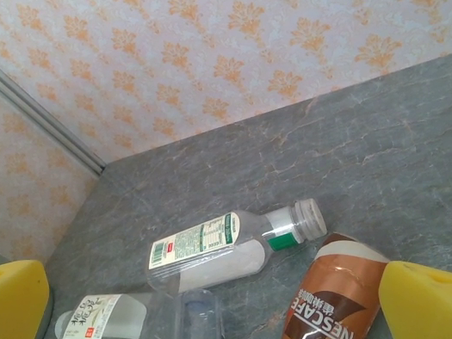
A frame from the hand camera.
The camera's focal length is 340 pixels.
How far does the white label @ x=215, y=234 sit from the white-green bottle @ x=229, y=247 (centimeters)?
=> Approx. 2.3cm.
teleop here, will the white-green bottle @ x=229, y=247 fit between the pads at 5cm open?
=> No.
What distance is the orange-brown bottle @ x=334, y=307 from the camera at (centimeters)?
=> Approx. 24.7cm.
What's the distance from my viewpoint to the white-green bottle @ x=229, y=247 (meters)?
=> Approx. 0.344m.
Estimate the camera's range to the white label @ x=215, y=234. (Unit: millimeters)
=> Approx. 360mm.
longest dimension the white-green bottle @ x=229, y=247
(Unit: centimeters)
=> Approx. 20.1cm.
